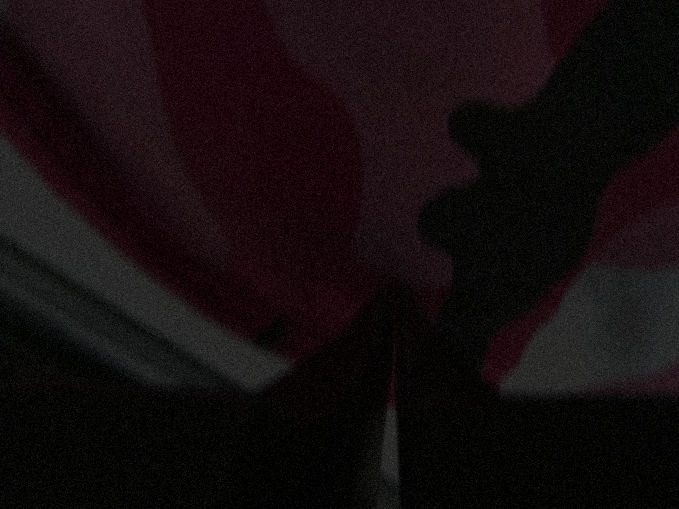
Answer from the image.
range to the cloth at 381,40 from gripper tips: 6.8 cm.
